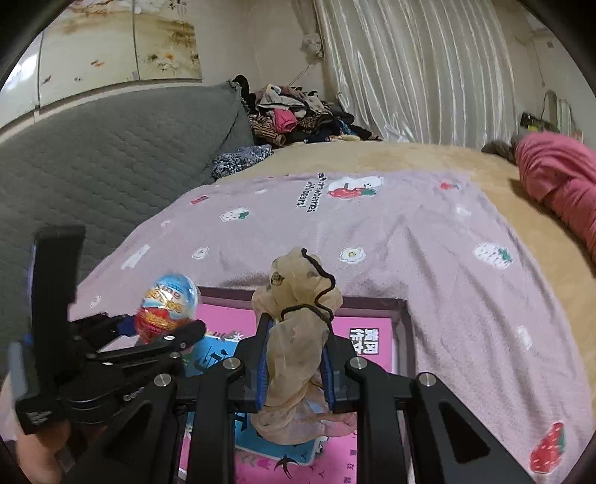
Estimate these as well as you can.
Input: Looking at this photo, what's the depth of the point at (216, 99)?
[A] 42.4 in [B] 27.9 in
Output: [A] 42.4 in
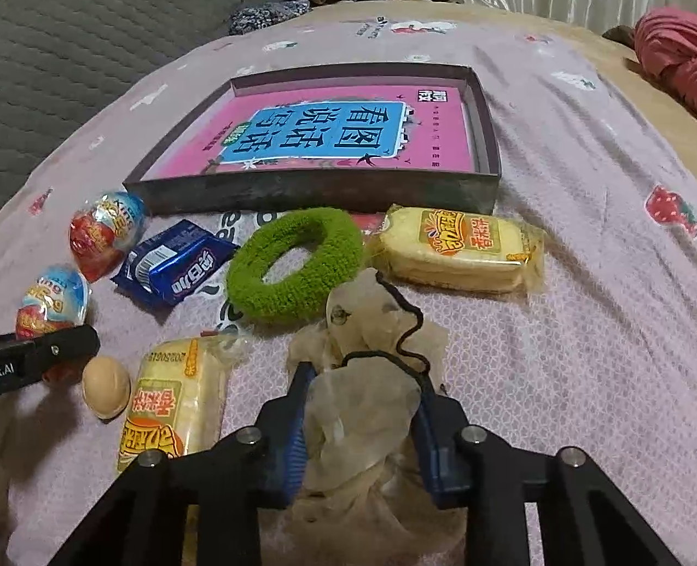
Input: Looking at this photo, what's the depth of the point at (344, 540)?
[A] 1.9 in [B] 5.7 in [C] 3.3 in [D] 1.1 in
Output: [C] 3.3 in
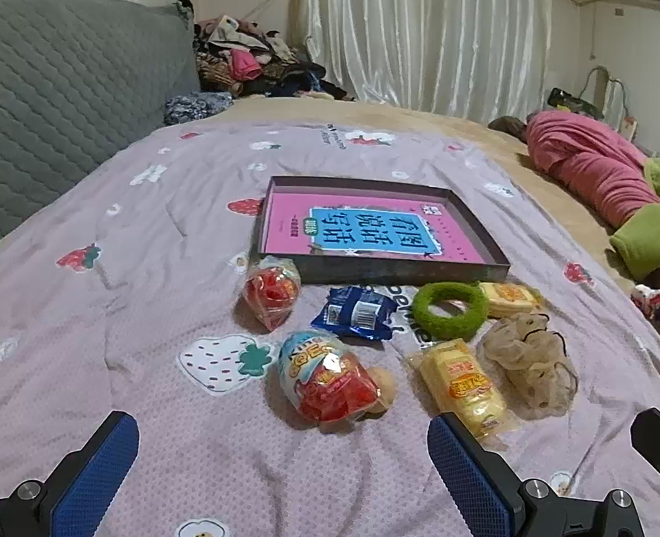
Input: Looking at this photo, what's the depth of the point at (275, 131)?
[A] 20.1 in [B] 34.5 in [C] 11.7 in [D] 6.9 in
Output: [B] 34.5 in
